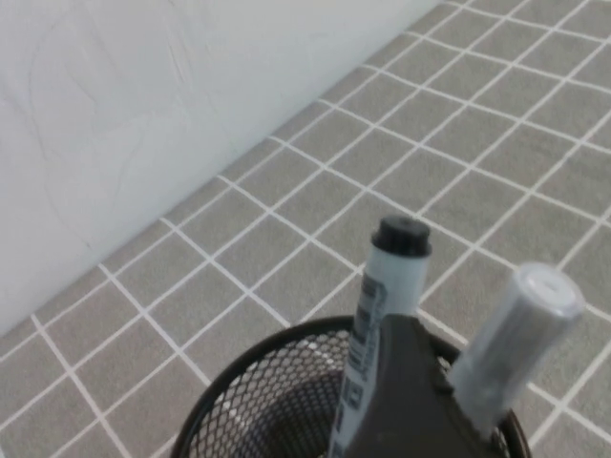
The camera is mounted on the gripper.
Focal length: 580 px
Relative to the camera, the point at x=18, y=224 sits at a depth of 41 cm.
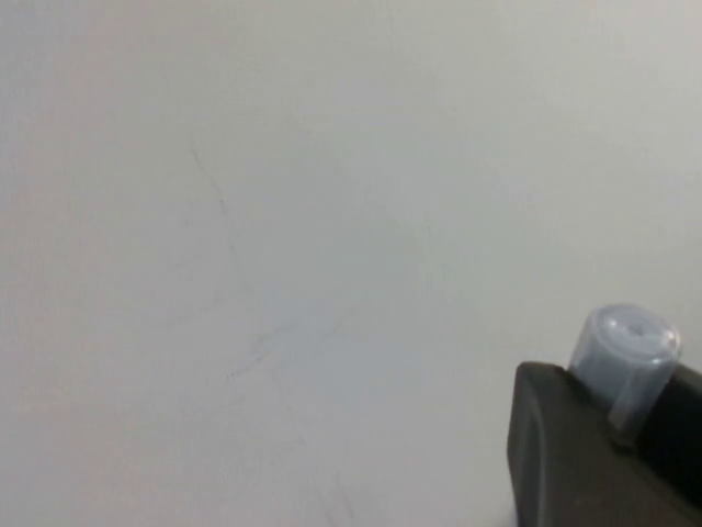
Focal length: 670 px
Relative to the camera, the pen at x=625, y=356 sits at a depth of 10 cm.
